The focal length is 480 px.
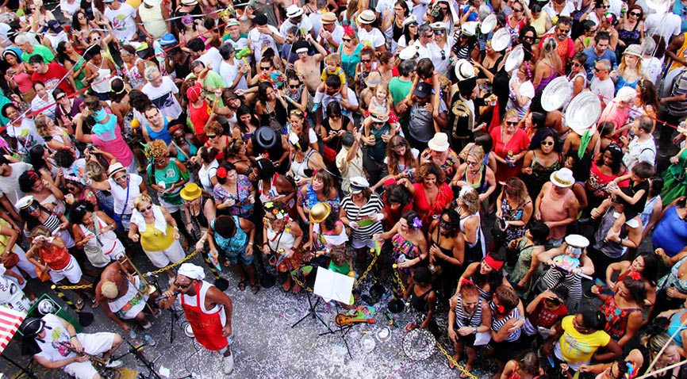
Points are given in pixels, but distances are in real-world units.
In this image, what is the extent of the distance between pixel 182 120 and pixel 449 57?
4.39 m

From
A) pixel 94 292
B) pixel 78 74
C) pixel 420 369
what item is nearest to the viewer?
pixel 420 369

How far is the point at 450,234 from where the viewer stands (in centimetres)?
515

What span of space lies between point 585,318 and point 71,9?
11375 mm

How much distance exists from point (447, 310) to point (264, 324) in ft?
7.44

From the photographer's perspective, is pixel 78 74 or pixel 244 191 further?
pixel 78 74

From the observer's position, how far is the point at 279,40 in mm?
8562

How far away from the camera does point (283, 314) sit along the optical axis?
611 cm

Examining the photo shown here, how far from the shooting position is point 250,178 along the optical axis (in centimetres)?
609

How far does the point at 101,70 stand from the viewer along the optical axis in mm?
8289

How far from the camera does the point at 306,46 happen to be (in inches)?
314

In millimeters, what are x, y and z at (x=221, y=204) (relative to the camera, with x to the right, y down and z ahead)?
(-1509, 192, 5957)

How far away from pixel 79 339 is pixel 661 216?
6.71m

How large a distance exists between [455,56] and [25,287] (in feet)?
23.6

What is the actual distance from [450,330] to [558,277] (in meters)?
1.21

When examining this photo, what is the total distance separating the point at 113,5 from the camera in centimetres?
982

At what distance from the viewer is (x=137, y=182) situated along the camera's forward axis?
6230 millimetres

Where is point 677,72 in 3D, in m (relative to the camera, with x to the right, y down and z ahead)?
(5.05, -1.77, 7.25)

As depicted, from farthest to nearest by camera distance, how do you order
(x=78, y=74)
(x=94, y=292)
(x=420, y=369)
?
1. (x=78, y=74)
2. (x=94, y=292)
3. (x=420, y=369)

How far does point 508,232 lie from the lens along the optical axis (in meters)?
5.64

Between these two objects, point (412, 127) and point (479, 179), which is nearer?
point (479, 179)

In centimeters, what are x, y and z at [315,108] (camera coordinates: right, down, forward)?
(-43, -125, 738)
